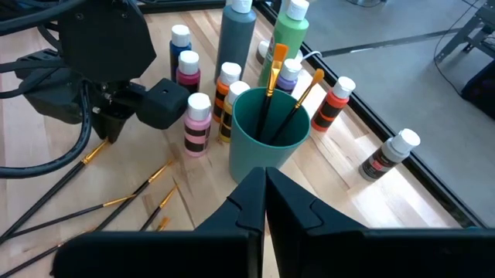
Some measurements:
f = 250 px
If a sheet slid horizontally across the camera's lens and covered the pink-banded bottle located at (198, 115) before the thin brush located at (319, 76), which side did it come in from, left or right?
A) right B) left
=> B
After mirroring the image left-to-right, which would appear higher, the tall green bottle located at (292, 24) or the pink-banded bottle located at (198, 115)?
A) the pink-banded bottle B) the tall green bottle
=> B
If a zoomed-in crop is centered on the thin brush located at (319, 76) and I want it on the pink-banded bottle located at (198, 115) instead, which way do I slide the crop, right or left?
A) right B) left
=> B
